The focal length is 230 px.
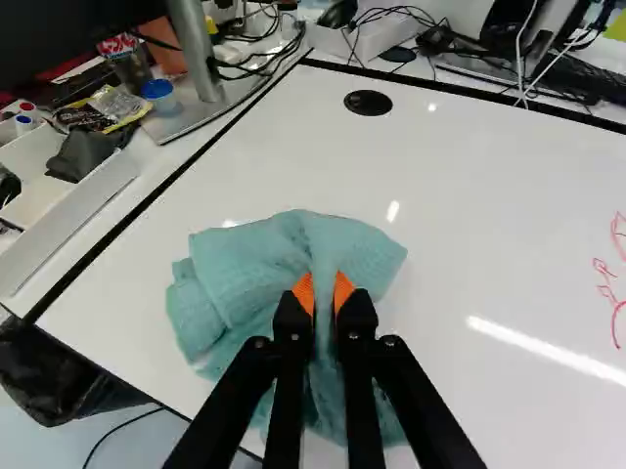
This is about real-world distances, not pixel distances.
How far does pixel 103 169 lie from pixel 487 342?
0.482m

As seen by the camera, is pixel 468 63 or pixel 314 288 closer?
pixel 314 288

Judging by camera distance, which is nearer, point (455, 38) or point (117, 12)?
point (117, 12)

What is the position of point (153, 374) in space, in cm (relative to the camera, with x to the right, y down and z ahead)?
(-12.7, 9.9, 17.5)

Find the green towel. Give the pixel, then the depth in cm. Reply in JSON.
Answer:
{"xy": [249, 275], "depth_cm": 18.2}

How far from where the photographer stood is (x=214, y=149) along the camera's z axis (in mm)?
312

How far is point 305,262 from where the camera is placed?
188mm

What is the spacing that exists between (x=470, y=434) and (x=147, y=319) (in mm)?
266

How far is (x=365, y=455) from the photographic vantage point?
7.8cm

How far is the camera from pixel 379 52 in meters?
0.493

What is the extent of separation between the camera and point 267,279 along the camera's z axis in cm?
18.1

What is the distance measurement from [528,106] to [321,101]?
0.393 metres

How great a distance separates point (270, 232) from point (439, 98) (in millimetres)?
431

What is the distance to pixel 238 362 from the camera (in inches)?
4.49

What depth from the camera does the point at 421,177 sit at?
309 millimetres

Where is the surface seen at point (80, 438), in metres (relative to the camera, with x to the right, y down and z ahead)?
(-0.787, 0.639, 0.722)

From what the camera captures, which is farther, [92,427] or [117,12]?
[92,427]

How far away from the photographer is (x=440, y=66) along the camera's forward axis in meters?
0.479
